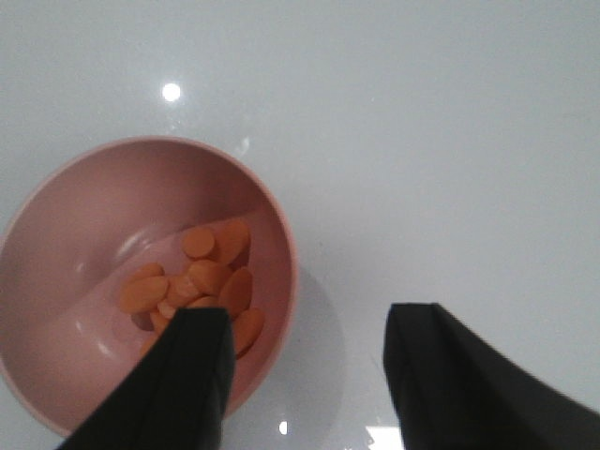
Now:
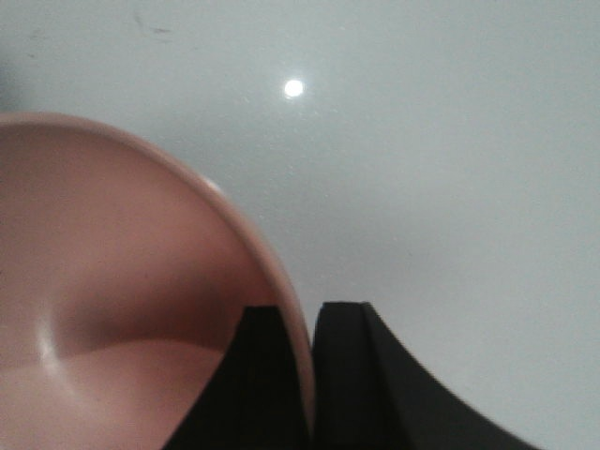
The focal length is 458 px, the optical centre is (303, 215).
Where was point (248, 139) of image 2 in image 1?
[57, 35]
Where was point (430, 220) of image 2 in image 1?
[239, 58]
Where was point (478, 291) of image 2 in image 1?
[292, 101]
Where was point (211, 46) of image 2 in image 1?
out of view
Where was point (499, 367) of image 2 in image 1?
[322, 153]
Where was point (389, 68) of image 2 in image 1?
out of view
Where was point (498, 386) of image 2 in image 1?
[325, 168]
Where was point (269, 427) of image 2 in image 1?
on the gripper
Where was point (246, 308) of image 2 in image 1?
on the gripper
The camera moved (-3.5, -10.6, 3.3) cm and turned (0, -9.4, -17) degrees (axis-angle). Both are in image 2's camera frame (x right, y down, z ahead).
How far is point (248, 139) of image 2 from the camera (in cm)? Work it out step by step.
In image 1: (57, 35)
Lens distortion: small
With the camera's turn undone = (57, 35) rotated by (0, 9.4, 17) degrees = (203, -4)
Disparity in y = -4 - 139 = -143 px
Pixels from centre = -4 - 215 = -219 px
Depth = (focal length * move down - pixels from centre * move ahead) / disparity = (458 * (-10.6) - (-219) * 3.3) / (-143) = (-4854.8 - (-722.7)) / (-143) = -4132.1 / (-143) = 28.9 cm
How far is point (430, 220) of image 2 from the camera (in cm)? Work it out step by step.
In image 1: (239, 58)
Lens distortion: small
With the camera's turn undone = (239, 58) rotated by (0, 9.4, 17) degrees = (362, 57)
Disparity in y = 57 - 220 = -163 px
Pixels from centre = 57 - 215 = -158 px
Depth = (focal length * move down - pixels from centre * move ahead) / disparity = (458 * (-10.6) - (-158) * 3.3) / (-163) = (-4854.8 - (-521.4)) / (-163) = -4333.4 / (-163) = 26.6 cm
